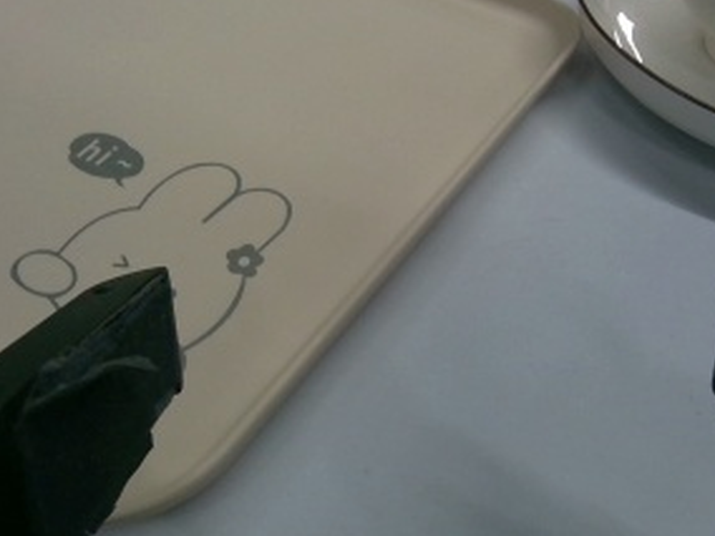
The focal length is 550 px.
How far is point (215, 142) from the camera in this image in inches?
8.08

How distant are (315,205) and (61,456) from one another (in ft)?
0.426

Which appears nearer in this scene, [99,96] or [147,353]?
[147,353]

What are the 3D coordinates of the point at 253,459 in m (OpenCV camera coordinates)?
(-0.025, 0.047, 0.139)

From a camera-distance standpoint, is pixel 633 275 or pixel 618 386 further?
pixel 633 275

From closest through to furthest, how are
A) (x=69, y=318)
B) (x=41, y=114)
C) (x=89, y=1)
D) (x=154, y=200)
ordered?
(x=69, y=318) → (x=154, y=200) → (x=41, y=114) → (x=89, y=1)

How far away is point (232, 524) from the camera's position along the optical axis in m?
0.130

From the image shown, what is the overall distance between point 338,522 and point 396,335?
5.1cm

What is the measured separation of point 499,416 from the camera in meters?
0.143

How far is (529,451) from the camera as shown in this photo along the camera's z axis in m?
0.137

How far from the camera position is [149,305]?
3.23 inches

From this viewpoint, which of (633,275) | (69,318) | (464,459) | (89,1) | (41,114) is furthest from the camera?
(89,1)

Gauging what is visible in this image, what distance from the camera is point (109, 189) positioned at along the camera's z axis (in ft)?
0.630

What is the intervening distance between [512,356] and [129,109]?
6.72 inches

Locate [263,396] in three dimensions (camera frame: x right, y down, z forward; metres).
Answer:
(-0.024, 0.033, 0.146)

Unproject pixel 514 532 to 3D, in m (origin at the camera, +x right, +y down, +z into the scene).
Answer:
(0.037, 0.062, 0.127)

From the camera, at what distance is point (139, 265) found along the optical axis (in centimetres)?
17.2

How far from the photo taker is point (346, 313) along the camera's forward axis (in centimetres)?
15.7

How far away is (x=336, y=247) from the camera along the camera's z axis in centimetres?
17.4

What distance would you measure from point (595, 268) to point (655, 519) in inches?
2.93

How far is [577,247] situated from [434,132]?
7.0 cm

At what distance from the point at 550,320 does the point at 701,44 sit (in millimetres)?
163

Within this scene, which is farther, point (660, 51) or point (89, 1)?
point (89, 1)
